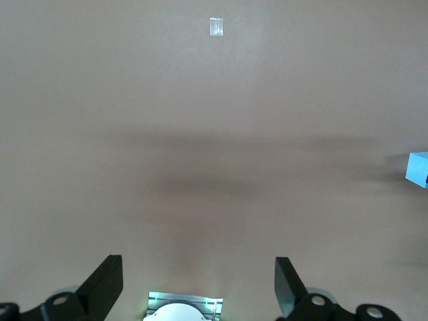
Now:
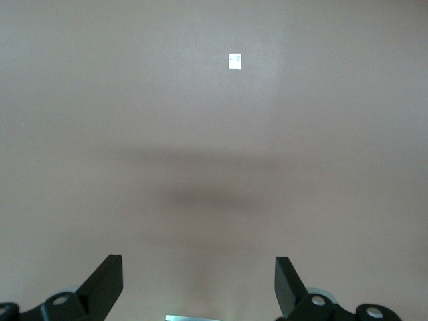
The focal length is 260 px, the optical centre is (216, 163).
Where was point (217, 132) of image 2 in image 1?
[198, 104]
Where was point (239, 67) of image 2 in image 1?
[220, 33]
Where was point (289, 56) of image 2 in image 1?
[274, 22]
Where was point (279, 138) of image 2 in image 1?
[264, 112]
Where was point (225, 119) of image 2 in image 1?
[207, 91]
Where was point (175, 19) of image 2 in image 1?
out of view
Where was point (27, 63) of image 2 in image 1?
out of view
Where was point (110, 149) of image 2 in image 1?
[85, 123]
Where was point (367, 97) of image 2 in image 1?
[356, 68]
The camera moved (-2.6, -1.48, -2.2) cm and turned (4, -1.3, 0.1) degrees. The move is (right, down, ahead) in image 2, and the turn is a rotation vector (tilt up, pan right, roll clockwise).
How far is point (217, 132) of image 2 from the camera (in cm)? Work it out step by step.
In image 1: (198, 104)
Lens distortion: small
Without the rotation = (198, 104) rotated by (-4, 1.3, -0.1) degrees = (204, 123)
Disparity in x = 204 - 217 = -13 px
Pixels from centre = 204 - 216 = -12 px
Depth = (focal length × move right - pixels from centre × move ahead) / disparity = (260 × (-2.6) - (-12) × (-2.2)) / (-13) = (-676 - 26.4) / (-13) = -702.4 / (-13) = 54.0 cm
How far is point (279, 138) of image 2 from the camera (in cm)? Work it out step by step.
In image 1: (264, 112)
Lens distortion: small
Without the rotation = (264, 112) rotated by (-4, 1.3, -0.1) degrees = (269, 130)
Disparity in x = 269 - 279 = -10 px
Pixels from centre = 269 - 216 = 53 px
Depth = (focal length × move right - pixels from centre × move ahead) / disparity = (260 × (-2.6) - 53 × (-2.2)) / (-10) = (-676 - (-116.6)) / (-10) = -559.4 / (-10) = 55.9 cm
